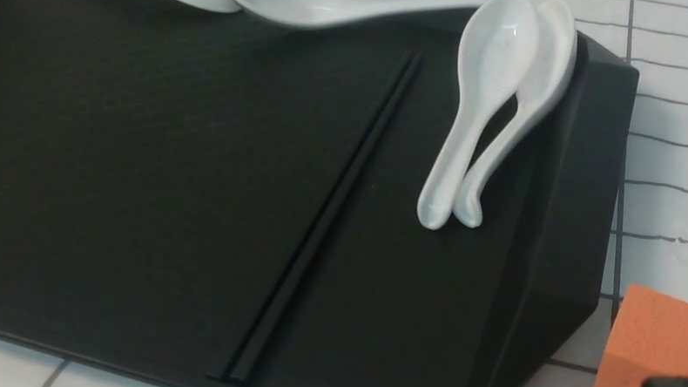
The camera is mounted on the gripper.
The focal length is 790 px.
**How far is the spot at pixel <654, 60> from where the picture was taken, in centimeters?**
42.1 centimeters

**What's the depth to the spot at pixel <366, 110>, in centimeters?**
40.2 centimeters

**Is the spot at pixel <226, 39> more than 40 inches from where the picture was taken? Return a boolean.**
False

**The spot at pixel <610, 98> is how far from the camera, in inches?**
13.3 inches

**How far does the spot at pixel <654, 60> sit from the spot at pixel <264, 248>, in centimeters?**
24.0 centimeters

